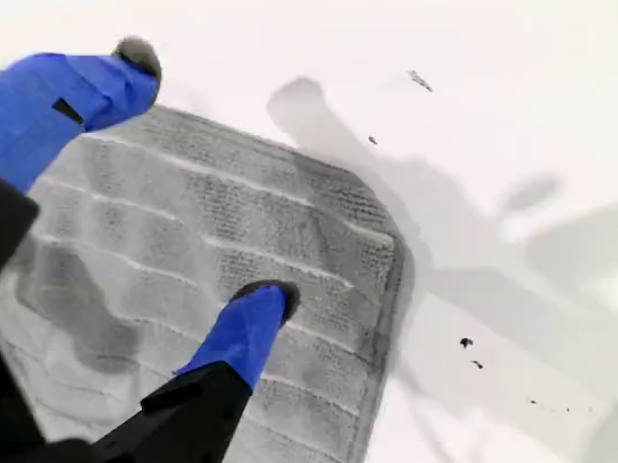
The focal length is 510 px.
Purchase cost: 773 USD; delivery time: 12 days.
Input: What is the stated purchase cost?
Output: The cost is 773 USD.
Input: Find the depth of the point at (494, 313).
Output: About 17.0 cm
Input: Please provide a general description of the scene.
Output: A grey cloth with pale stripes lies on a white surface marked with a few small dark specks. Two gripper fingers wrapped in blue material reach in from the left, and soft shadows fall across the surface.
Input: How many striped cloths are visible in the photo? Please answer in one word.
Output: One
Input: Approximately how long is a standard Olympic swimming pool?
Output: A standard Olympic swimming pool is 50 metres long.
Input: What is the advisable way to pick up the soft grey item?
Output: Pinch a corner or folded edge gently but firmly, and lift it slowly.
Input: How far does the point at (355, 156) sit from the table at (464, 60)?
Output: About 4.2 cm
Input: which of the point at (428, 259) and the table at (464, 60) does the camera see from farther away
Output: The point at (428, 259)
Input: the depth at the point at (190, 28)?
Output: About 17.0 cm
